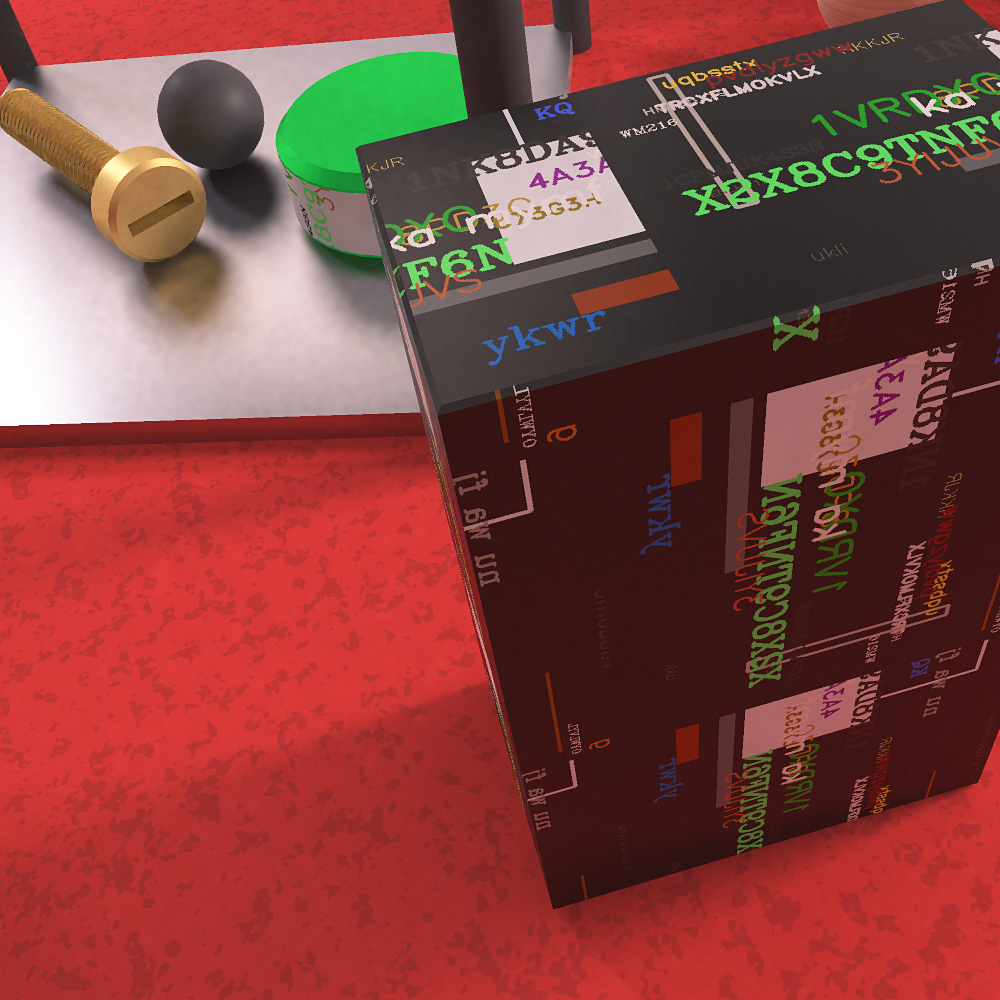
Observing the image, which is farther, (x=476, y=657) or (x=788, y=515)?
(x=476, y=657)

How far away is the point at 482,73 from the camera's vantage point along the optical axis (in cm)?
25.5

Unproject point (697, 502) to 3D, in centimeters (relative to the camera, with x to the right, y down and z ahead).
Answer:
(2.8, 0.0, 16.3)

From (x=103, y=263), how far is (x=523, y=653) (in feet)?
0.999

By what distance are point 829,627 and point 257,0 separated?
493 millimetres

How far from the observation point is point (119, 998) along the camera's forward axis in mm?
255

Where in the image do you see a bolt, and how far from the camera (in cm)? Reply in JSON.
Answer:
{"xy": [127, 185], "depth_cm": 39.0}

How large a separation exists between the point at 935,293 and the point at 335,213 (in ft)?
0.905

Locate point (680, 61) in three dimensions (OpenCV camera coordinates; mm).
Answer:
(76, -184, 483)

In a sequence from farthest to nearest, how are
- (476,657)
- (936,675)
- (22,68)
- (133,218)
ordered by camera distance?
(22,68)
(133,218)
(476,657)
(936,675)

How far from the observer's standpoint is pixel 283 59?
19.91 inches

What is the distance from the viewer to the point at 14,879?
0.277 meters

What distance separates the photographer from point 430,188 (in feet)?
0.554

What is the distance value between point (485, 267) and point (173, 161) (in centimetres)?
28.1

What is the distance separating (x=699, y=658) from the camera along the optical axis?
19.4cm

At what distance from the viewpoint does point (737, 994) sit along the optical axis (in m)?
0.240

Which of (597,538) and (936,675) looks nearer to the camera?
(597,538)

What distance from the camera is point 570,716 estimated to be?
19.7cm
